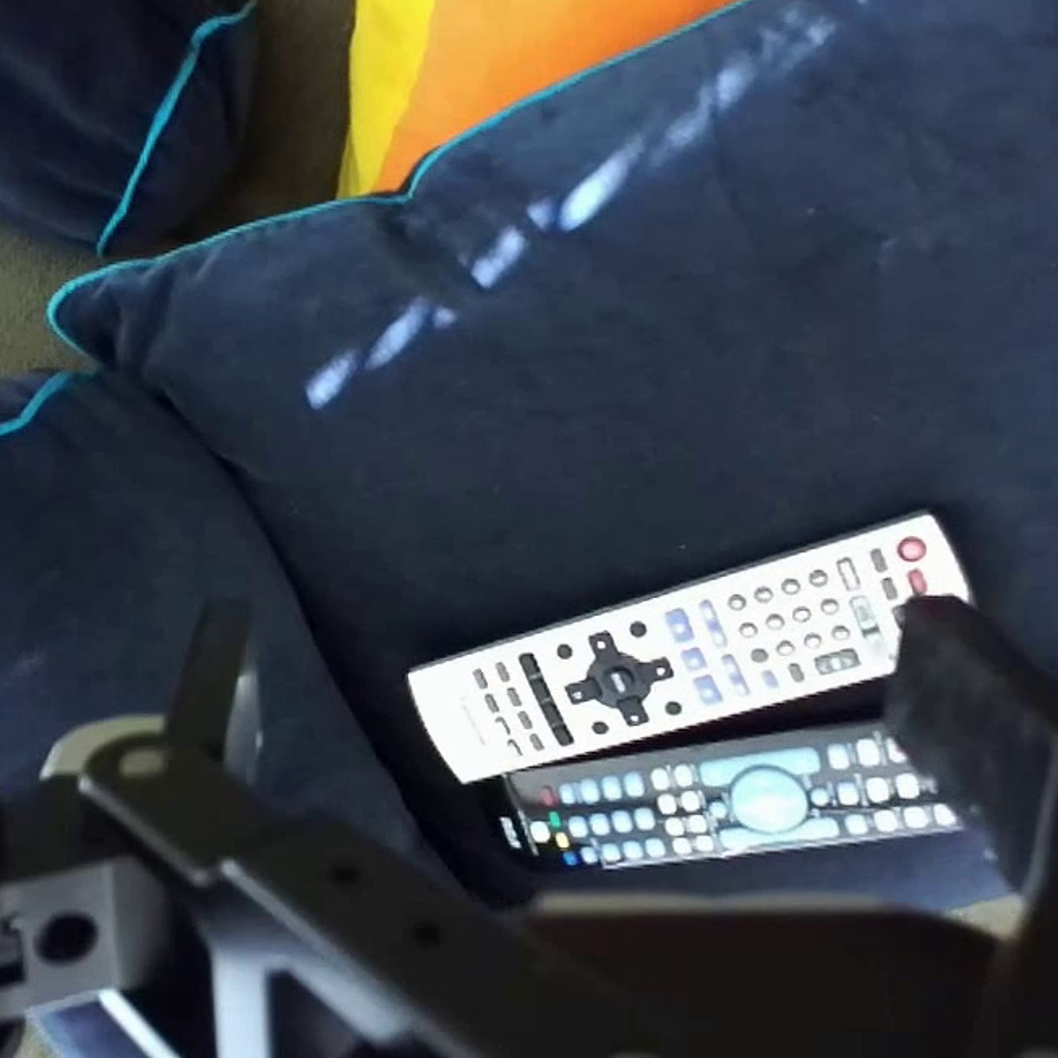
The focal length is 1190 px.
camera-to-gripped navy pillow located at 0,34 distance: 21.4 inches
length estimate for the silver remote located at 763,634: 7.4 inches
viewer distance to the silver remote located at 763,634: 15.5 inches
